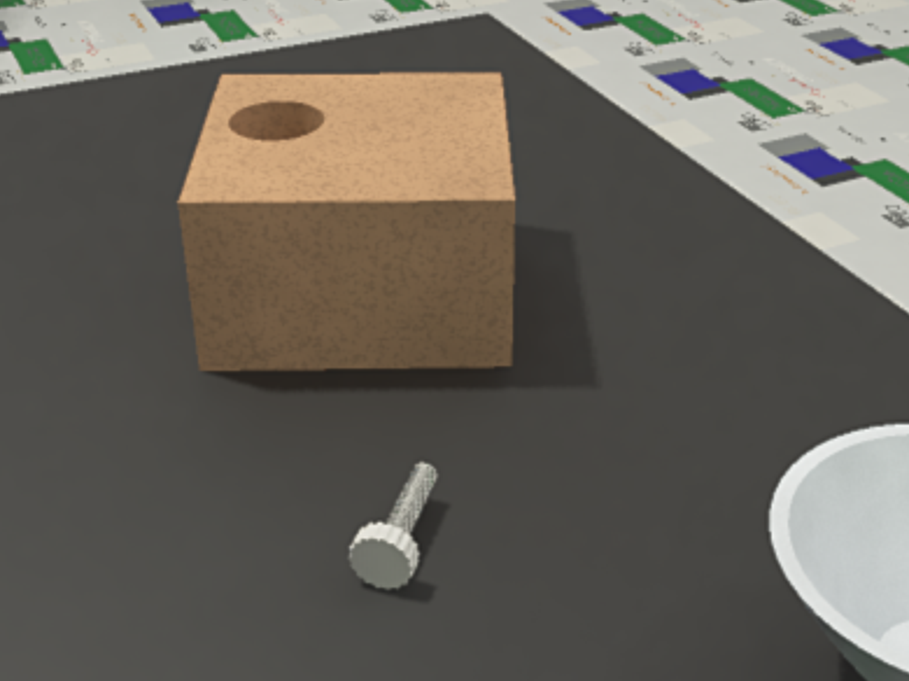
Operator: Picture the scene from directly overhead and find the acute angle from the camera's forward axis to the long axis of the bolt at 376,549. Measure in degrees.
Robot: 17°.
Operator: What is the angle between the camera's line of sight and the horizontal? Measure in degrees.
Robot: 34°.
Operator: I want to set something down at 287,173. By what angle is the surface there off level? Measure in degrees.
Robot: 0°.
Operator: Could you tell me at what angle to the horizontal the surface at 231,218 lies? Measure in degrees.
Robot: 90°.
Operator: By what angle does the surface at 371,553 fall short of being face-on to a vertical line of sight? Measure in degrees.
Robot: 90°.
